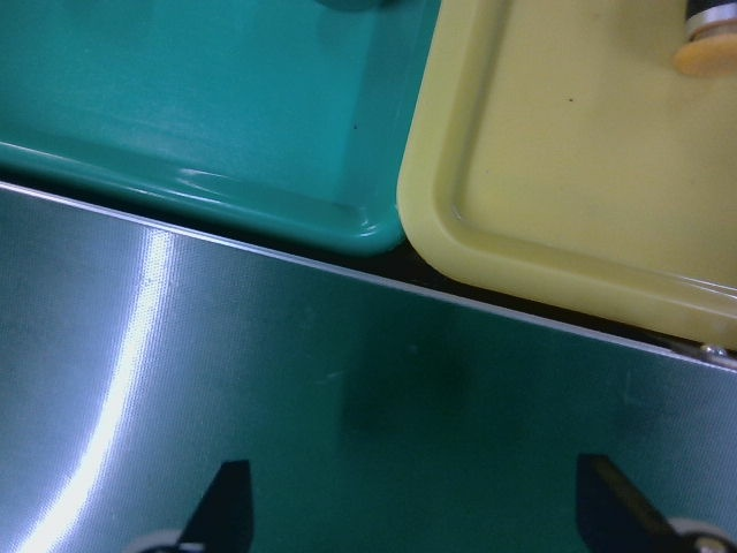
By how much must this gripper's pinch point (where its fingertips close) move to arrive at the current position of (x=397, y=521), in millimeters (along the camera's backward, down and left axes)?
(-19, 24, 3)

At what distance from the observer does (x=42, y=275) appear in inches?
7.08

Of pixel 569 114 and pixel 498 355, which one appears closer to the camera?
pixel 498 355

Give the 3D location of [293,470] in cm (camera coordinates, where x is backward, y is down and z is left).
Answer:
(-18.0, 6.5, 2.6)

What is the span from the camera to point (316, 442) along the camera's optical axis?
0.179m

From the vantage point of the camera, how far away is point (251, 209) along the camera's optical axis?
21.9 centimetres

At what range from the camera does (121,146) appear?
0.243m

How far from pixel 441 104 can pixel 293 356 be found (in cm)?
11.1

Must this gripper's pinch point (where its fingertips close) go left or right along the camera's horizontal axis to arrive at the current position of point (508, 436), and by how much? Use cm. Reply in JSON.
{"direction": "right", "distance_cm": 3.3}

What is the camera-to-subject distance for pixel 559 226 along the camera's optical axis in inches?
9.28

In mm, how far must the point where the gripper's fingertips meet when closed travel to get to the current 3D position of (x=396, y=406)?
22

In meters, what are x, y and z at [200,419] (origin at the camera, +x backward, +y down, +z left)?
(-0.180, 0.048, 0.057)

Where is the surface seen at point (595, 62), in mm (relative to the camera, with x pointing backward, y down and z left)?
(-230, -92, -97)

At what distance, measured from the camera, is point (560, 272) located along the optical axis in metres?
0.211

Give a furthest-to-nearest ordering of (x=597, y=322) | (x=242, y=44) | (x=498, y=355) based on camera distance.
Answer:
(x=242, y=44) → (x=597, y=322) → (x=498, y=355)

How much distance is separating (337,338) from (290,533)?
69 mm

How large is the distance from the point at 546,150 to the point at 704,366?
0.109m

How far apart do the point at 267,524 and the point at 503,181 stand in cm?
16.6

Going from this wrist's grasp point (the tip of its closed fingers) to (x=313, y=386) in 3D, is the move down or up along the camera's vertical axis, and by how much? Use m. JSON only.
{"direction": "up", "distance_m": 0.021}

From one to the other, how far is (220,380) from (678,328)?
0.570ft

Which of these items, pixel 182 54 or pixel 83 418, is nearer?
pixel 83 418

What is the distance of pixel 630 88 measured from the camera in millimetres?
230

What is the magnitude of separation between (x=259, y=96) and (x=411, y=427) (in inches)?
6.20

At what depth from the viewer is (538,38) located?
0.230 meters

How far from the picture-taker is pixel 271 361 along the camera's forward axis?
0.583 ft

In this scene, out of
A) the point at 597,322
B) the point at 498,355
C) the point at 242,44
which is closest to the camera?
the point at 498,355
